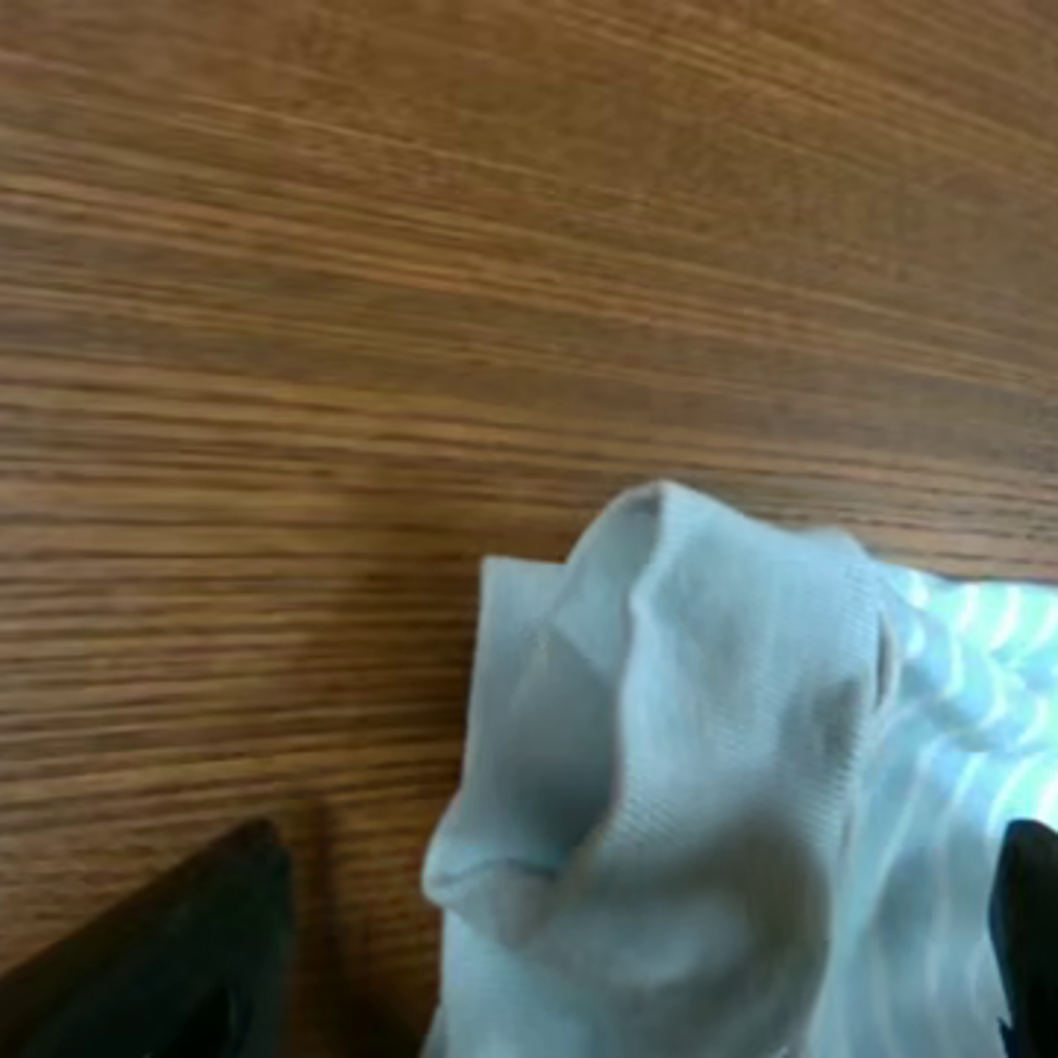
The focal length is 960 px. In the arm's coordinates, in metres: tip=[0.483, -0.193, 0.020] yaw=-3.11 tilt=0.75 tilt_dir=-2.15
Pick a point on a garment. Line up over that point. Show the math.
Garment: pixel (777, 715)
Where the gripper would land: (625, 862)
Gap right in the picture ≈ 0.016 m
Gap up in the picture ≈ 0.014 m
Picture right, in the arm's axes = (cos(yaw), sin(yaw)) = (cos(-3.11), sin(-3.11)) = (-1.000, -0.032)
Picture up, in the arm's axes = (-sin(yaw), cos(yaw)) = (0.032, -1.000)
Move = gap right × picture right + gap up × picture up = 0.016 × (-1.000, -0.032) + 0.014 × (0.032, -1.000) = (-0.016, -0.015) m
Goal = tip + move = (0.483, -0.193) + (-0.016, -0.015) = (0.467, -0.208) m
Length of the move = √((-0.016)² + (-0.015)²) = 0.022 m
Lined up before the move (within 0.02 m)? 0.022 ≥ 0.02, so no
